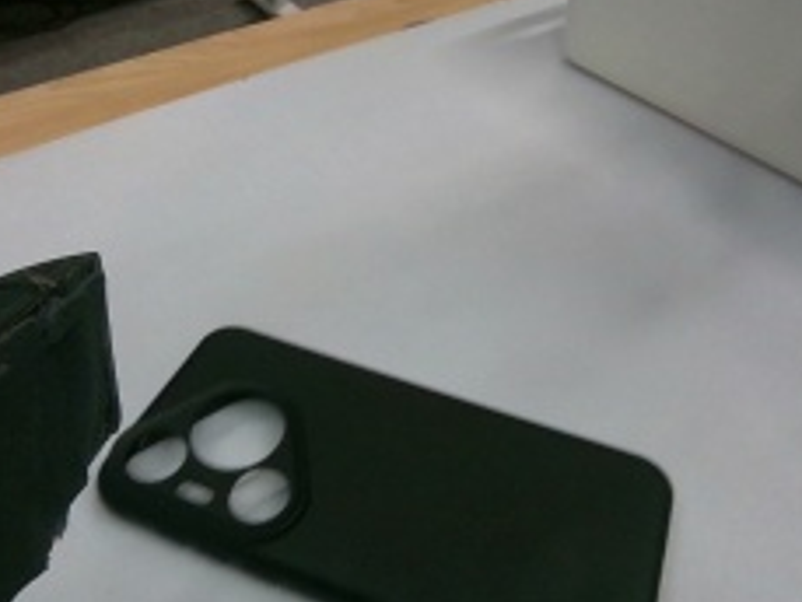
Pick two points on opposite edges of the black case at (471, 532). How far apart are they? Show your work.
Actual size ≈ 16.0 cm
Edge pixels: (137, 425), (657, 593)
Apparent size = √((657 − 137)² + (593 − 425)²) = 546 px
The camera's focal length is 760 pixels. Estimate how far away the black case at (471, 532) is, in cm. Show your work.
Distance = focal length × actual size / apparent size = 760 × 16.0 / 546 = 22.3 cm
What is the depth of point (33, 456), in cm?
7.2
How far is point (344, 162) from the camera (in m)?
0.366
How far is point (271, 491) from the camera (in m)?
0.224
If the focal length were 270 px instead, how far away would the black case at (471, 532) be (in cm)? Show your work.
Distance = focal length × actual size / apparent size = 270 × 16.0 / 546 = 7.9 cm
